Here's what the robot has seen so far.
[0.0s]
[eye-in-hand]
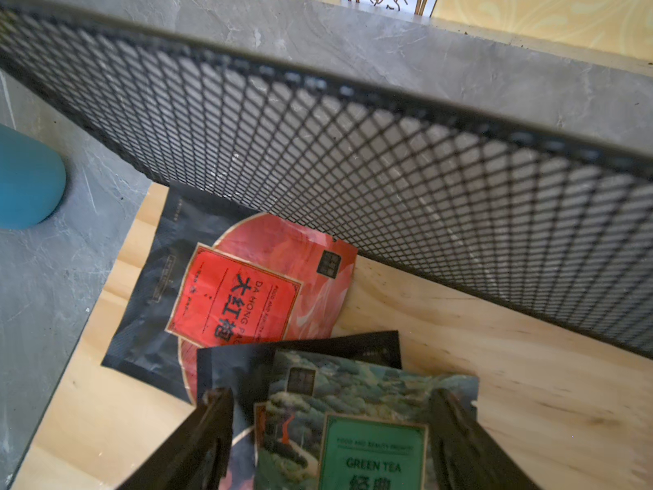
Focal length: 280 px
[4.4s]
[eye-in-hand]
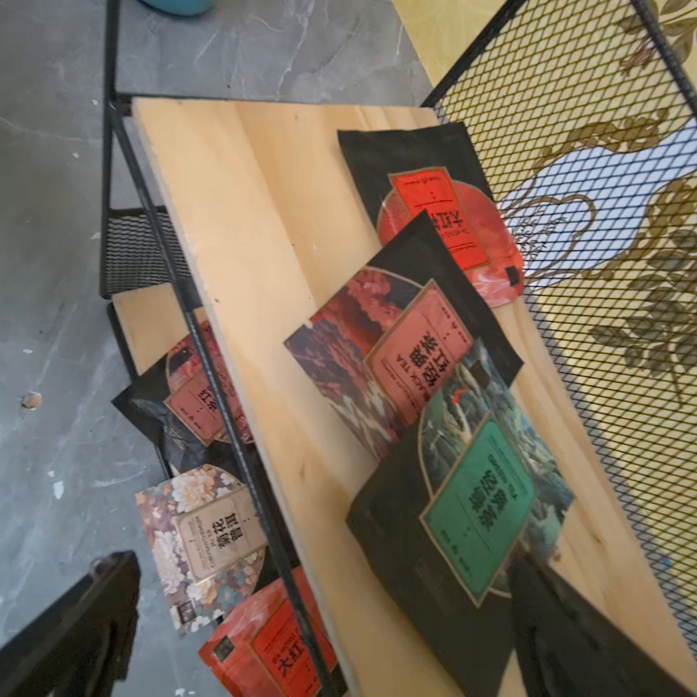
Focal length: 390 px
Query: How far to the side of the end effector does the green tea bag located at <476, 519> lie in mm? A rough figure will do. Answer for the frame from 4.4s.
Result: Right 55 mm.
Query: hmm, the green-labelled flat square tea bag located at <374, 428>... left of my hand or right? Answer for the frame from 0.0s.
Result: Right.
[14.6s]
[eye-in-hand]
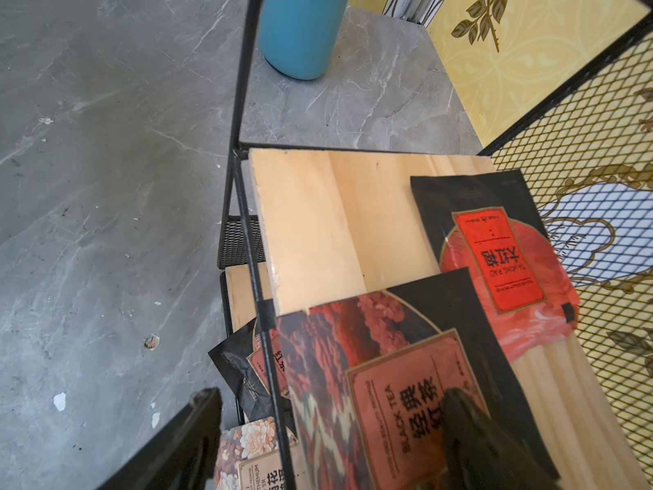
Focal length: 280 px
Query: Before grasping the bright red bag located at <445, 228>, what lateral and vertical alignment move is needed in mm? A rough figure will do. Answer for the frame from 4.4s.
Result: Right 56 mm, up 55 mm.
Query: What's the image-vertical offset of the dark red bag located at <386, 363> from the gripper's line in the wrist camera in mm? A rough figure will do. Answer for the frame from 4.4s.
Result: Up 23 mm.
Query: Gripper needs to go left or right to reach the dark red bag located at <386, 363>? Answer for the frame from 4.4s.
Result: Right.
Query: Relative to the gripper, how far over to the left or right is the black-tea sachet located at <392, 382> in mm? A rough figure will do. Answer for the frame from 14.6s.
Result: Right 22 mm.
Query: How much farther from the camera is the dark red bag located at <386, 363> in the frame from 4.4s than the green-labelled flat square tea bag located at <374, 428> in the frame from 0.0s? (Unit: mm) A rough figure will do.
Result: 42 mm.
